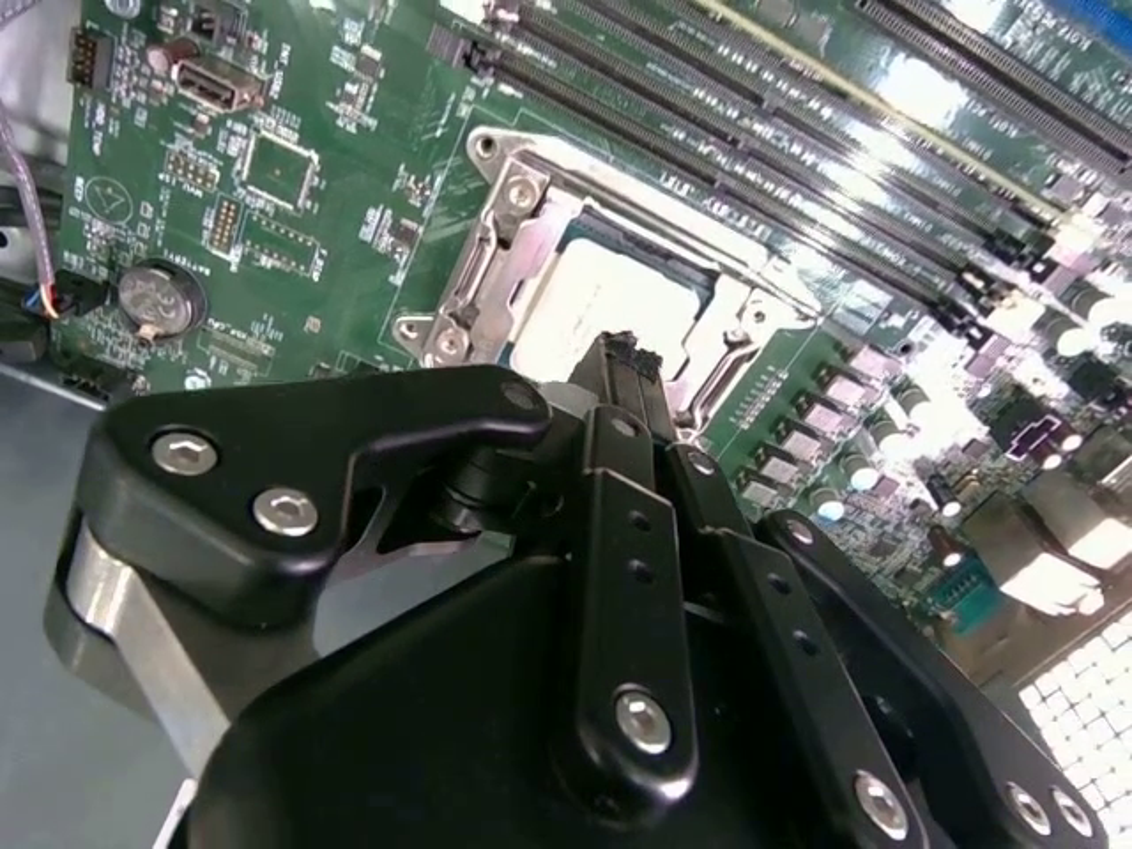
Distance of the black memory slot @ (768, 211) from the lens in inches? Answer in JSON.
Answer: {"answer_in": 7}
